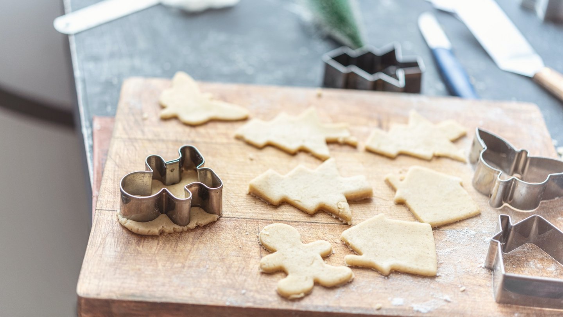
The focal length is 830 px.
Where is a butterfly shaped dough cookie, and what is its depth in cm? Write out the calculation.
Pixel: (196, 103)
Endpoints: (161, 94), (246, 117)
Span in pixels = sqrt((246 - 161)^2 + (117 - 94)^2) = 88 px
Physical span ≈ 6.4 cm
Depth = focal length * physical span / span in pixels = 830 * 6.4 / 88 = 60.4 cm
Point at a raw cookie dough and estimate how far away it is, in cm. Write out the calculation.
Pixel: (312, 189)
Endpoints: (249, 184), (372, 193)
Span in pixels = sqrt((372 - 249)^2 + (193 - 184)^2) = 123 px
Physical span ≈ 7.9 cm
Depth = focal length * physical span / span in pixels = 830 * 7.9 / 123 = 53.3 cm
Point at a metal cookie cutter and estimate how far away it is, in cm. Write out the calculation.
Pixel: (165, 199)
Endpoints: (121, 197), (222, 180)
Span in pixels = sqrt((222 - 121)^2 + (197 - 180)^2) = 102 px
Physical span ≈ 6.2 cm
Depth = focal length * physical span / span in pixels = 830 * 6.2 / 102 = 50.5 cm
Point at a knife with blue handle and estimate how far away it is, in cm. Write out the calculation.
Pixel: (445, 58)
Endpoints: (423, 13), (468, 98)
Span in pixels = sqrt((468 - 423)^2 + (98 - 13)^2) = 96 px
Physical span ≈ 8.1 cm
Depth = focal length * physical span / span in pixels = 830 * 8.1 / 96 = 70.0 cm
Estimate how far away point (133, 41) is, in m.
0.719
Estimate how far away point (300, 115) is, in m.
0.600
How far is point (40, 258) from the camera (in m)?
0.852
